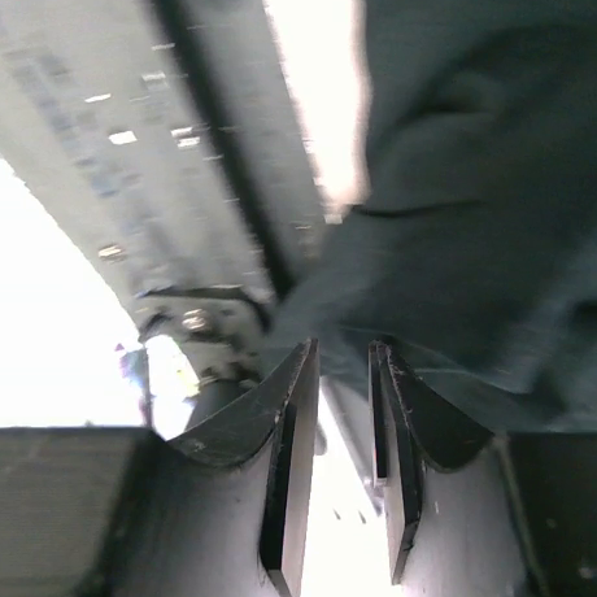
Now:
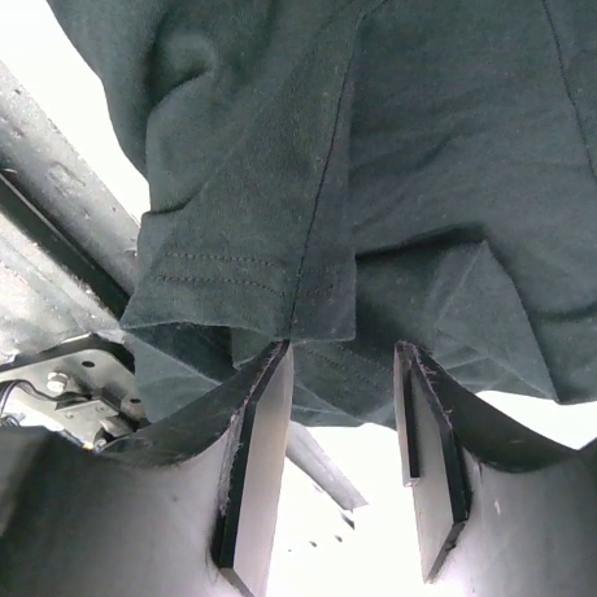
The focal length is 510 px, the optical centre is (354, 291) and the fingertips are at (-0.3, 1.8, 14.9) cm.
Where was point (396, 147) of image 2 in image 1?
out of view
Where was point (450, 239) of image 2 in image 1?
out of view
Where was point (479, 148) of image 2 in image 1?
out of view
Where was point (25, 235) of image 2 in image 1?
[225, 191]
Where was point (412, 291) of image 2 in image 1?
[572, 351]
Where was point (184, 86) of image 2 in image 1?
[454, 116]
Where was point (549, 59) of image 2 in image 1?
out of view
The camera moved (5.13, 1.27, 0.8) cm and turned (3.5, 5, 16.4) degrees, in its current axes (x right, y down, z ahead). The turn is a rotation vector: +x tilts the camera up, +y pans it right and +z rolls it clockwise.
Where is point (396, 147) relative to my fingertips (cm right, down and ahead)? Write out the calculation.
Match in image 1: out of view, so can't triangulate
Estimated depth ≈ 16.5 cm
Right of the camera = (x - centre x) · depth / focal length = (396 - 354) · 16.5 / 510 = 1.4 cm
Down from the camera = (y - centre y) · depth / focal length = (147 - 291) · 16.5 / 510 = -4.7 cm
From the fingertips = (right, down, depth) - fingertips = (1.4, -4.7, 16.5) - (-0.3, 1.8, 14.9) = (1.7, -6.5, 1.6) cm
Between the fingers? no
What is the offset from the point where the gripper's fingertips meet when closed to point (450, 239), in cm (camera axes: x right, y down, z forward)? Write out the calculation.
Match in image 1: out of view, so can't triangulate
Estimated depth ≈ 20.0 cm
Right of the camera = (x - centre x) · depth / focal length = (450 - 354) · 20.0 / 510 = 3.8 cm
Down from the camera = (y - centre y) · depth / focal length = (239 - 291) · 20.0 / 510 = -2.0 cm
From the fingertips = (right, down, depth) - fingertips = (3.8, -2.0, 20.0) - (-0.3, 1.8, 14.9) = (4.1, -3.8, 5.1) cm
Between the fingers? no
